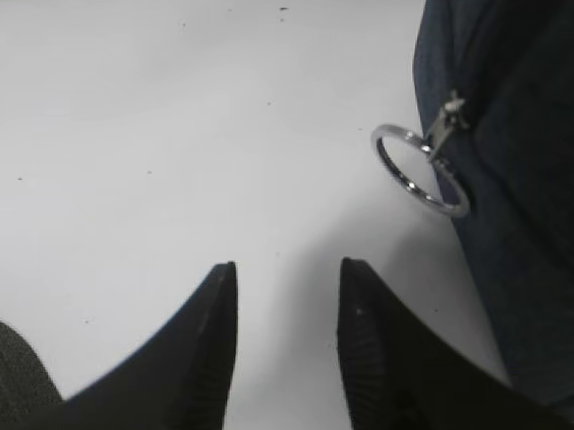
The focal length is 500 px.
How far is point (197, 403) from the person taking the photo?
3.02 inches

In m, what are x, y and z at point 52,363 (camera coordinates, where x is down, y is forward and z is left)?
(0.054, 0.186, 0.085)

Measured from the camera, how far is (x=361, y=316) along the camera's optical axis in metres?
0.098

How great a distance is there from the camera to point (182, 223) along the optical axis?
0.195 m

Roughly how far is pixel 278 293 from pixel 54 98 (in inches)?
5.39

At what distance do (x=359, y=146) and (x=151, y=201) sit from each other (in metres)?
0.086

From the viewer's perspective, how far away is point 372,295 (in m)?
0.099

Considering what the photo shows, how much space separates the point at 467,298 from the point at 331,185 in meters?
0.062

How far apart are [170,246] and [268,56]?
0.091m

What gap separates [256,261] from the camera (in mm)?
186

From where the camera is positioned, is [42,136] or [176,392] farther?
[42,136]

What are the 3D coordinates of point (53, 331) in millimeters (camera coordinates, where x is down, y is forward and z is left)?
(43, 190, 86)

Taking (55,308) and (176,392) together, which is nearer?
(176,392)

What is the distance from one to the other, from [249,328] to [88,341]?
0.197ft

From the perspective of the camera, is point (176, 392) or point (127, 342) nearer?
point (176, 392)

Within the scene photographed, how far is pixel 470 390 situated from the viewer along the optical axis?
0.231 ft

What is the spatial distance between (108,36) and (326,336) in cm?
16.8

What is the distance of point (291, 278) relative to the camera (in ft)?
0.596

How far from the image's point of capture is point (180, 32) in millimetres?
226

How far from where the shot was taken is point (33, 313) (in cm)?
19.3

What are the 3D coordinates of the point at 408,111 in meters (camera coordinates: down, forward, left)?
(-0.041, 0.194, -0.048)
